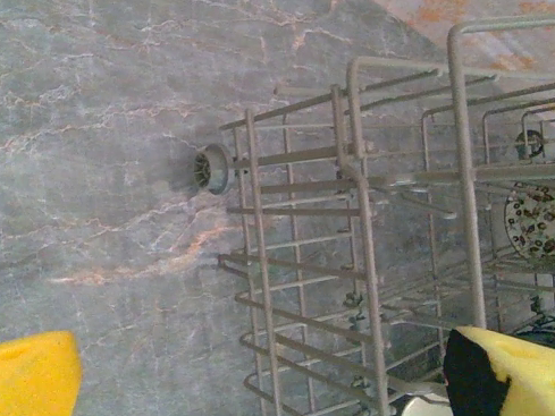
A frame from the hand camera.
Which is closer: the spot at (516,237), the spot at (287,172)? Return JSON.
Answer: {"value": "spot at (287,172)"}
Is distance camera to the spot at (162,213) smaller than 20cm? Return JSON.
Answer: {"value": false}
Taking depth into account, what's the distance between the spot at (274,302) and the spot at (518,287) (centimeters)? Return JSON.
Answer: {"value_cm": 35.4}
